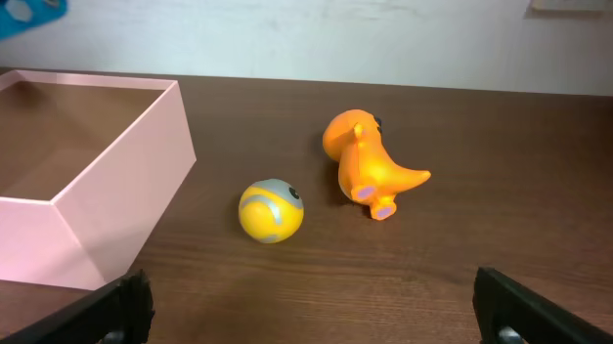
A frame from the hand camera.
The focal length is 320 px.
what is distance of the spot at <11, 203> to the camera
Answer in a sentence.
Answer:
The spot at <11, 203> is at a depth of 20.0 centimetres.
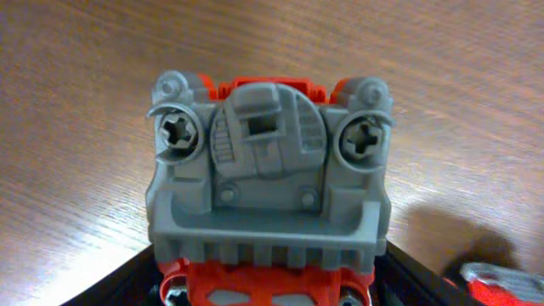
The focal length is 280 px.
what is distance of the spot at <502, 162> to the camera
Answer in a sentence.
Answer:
The spot at <502, 162> is at a depth of 18.4 centimetres.
